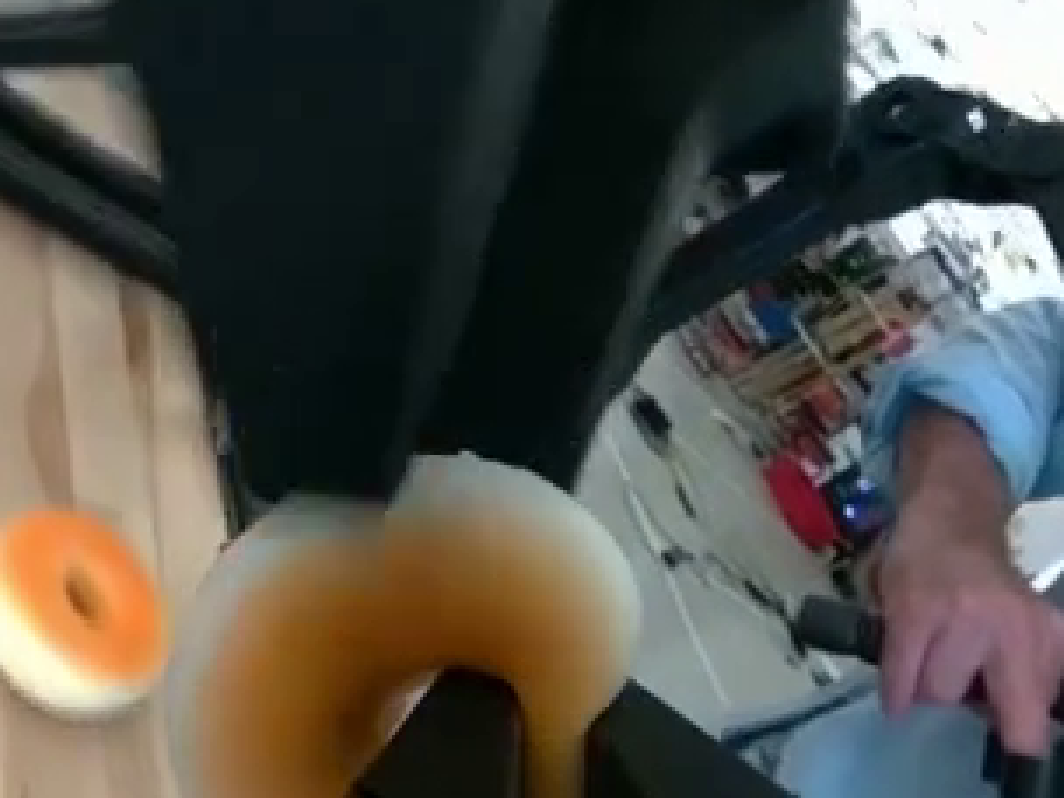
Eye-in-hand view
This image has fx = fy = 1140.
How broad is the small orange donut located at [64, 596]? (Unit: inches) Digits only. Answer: 2.8
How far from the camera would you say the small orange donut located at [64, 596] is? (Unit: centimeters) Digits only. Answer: 43.6
